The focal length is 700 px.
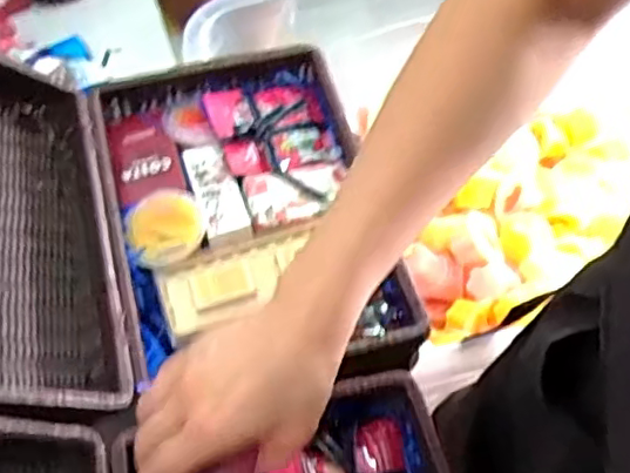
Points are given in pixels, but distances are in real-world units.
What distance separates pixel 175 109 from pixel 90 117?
0.076 m

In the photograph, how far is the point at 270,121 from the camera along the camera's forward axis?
0.614 m

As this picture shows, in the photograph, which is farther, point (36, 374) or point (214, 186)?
point (214, 186)

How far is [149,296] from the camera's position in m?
0.531

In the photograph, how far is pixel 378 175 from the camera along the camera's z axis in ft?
1.162

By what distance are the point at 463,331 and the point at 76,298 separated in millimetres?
446

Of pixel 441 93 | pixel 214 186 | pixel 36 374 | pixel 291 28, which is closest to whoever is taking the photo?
pixel 441 93

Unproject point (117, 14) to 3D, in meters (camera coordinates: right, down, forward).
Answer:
(-0.230, -0.259, 0.816)

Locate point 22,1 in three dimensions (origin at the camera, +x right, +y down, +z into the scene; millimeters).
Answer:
(-320, -257, 761)

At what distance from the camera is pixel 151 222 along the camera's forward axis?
1.815 ft

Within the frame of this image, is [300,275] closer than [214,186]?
Yes

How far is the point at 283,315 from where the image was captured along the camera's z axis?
1.148 ft

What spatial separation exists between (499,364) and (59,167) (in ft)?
1.293

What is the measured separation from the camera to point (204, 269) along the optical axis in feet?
1.787

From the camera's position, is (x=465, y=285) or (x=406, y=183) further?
(x=465, y=285)

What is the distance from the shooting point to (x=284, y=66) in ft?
2.092

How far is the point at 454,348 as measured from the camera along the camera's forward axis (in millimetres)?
589

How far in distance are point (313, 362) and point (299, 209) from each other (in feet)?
0.761

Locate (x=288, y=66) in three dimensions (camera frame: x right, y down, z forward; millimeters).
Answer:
(-25, -154, 639)

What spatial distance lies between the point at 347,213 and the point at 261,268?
0.689 ft

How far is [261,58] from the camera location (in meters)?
0.630

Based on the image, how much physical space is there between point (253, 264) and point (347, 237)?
0.216 meters

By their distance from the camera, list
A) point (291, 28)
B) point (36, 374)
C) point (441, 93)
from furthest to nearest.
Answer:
point (291, 28)
point (36, 374)
point (441, 93)
